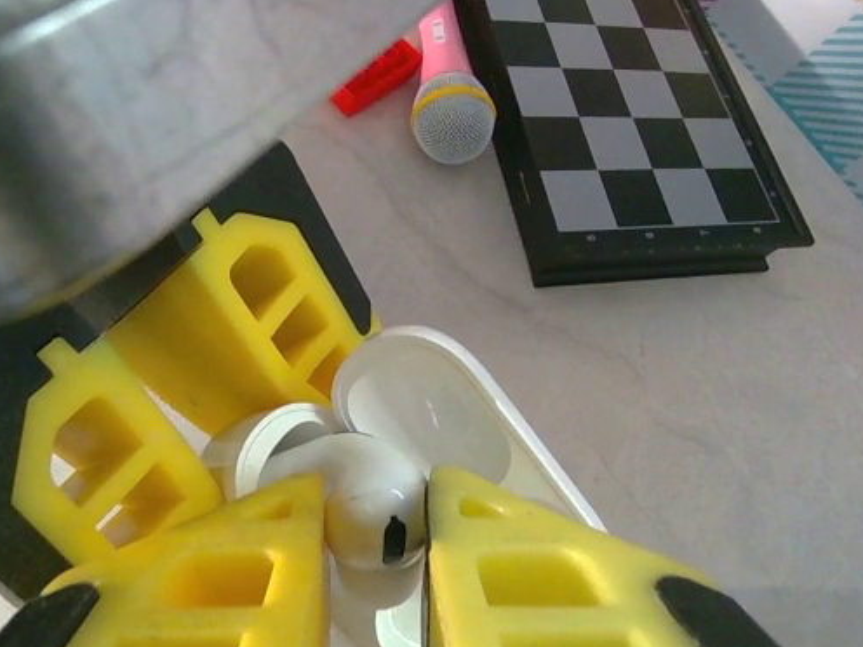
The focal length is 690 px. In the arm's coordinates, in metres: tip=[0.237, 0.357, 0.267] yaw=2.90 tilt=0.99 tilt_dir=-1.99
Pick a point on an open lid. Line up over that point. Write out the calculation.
Open lid: at (423, 399)
Where the gripper would land: (373, 510)
Gap right in the image ≈ 0.008 m
Gap up in the image ≈ 0.015 m
Image right, in the arm's axes = (cos(yaw), sin(yaw)) = (cos(2.90), sin(2.90)) = (-0.971, 0.239)
Image up, in the arm's axes = (-sin(yaw), cos(yaw)) = (-0.239, -0.971)
Move = gap right * image right + gap up * image up = 0.008 * (-0.971, 0.239) + 0.015 * (-0.239, -0.971) = (-0.011, -0.013) m
Target = tip + move = (0.237, 0.357) + (-0.011, -0.013) = (0.226, 0.344) m
Length of the move = sqrt((-0.011)^2 + (-0.013)^2) = 0.017 m
Lined up before the move (within 0.02 m)? 0.017 < 0.02, so yes
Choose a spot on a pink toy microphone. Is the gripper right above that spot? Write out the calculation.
Pink toy microphone: at (437, 77)
Where the gripper would land: (373, 510)
Gap right in the image ≈ 0.098 m
Gap up in the image ≈ 0.285 m
Image right, in the arm's axes = (cos(yaw), sin(yaw)) = (cos(2.90), sin(2.90)) = (-0.971, 0.239)
Image up, in the arm's axes = (-sin(yaw), cos(yaw)) = (-0.239, -0.971)
Move = gap right * image right + gap up * image up = 0.098 * (-0.971, 0.239) + 0.285 * (-0.239, -0.971) = (-0.163, -0.253) m
Target = tip + move = (0.237, 0.357) + (-0.163, -0.253) = (0.074, 0.104) m
Length of the move = sqrt((-0.163)^2 + (-0.253)^2) = 0.301 m
Lined up (within 0.02 m)? 0.301 >= 0.02, so no
